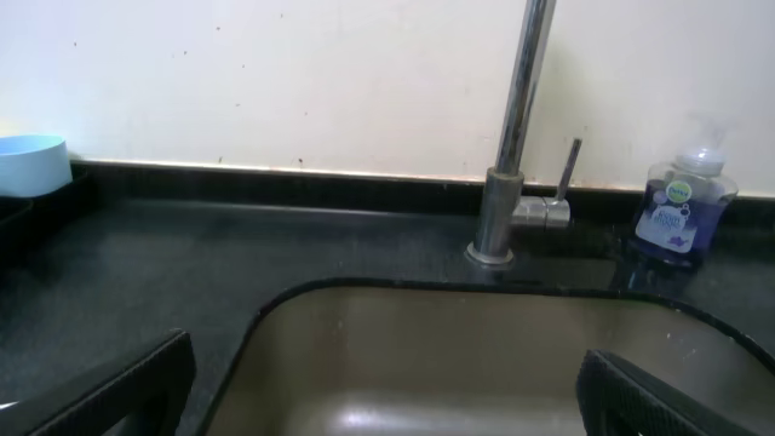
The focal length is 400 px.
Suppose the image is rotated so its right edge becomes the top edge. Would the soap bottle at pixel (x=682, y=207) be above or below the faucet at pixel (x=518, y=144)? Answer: Above.
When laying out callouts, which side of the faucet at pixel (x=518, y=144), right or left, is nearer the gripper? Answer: Left.
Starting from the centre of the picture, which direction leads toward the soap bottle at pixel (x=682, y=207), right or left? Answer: Right.
